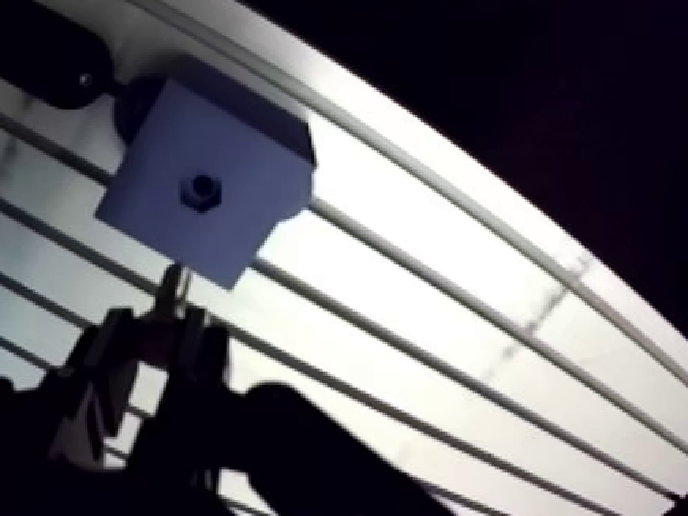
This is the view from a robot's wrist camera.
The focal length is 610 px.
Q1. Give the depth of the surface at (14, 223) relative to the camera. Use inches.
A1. 12.9

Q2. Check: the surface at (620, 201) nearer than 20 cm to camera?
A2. no

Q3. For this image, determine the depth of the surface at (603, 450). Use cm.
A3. 46.9

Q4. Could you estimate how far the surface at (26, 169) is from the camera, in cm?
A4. 31.4

